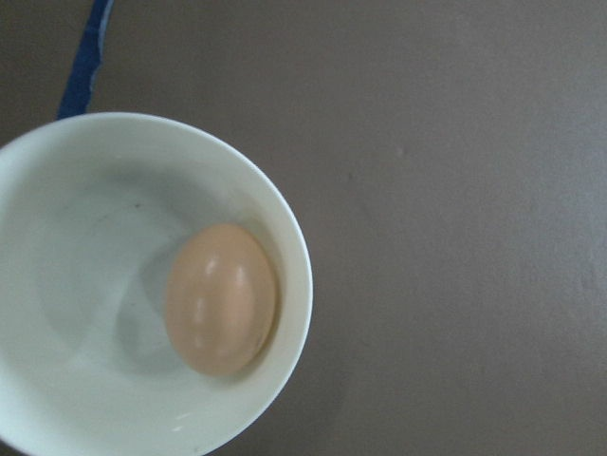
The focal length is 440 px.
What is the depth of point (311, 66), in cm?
20.0
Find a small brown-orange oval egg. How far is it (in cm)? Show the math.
Position in the image: (230, 337)
Edges: (214, 375), (227, 223)
Size in the image = √((227 - 214)² + (375 - 223)²) = 153 px
Physical size ≈ 6.0 cm
Distance from the camera = focal length × physical size / size in the image = 440 × 6.0 / 153 = 17.3 cm
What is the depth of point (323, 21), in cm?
20.0
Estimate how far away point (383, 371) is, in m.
0.217
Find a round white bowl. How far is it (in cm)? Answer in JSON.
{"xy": [104, 192], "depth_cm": 17.7}
